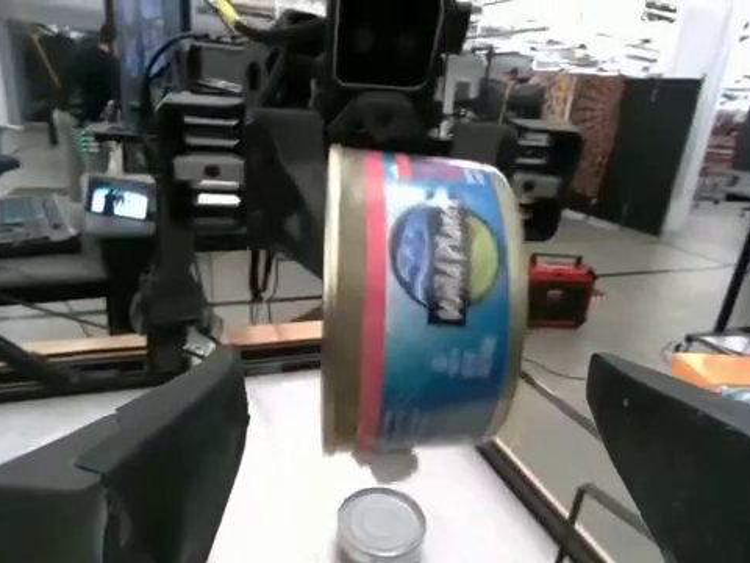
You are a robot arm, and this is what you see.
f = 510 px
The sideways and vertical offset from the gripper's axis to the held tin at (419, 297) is 0.1 centimetres left and 1.2 centimetres up.
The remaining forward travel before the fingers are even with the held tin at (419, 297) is 1.1 centimetres.
